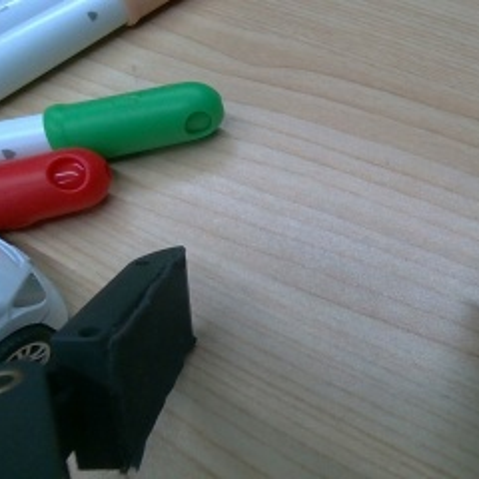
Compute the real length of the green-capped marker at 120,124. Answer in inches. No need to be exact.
Approximately 2 inches.
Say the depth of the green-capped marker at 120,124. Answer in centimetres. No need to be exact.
Approximately 12 centimetres.
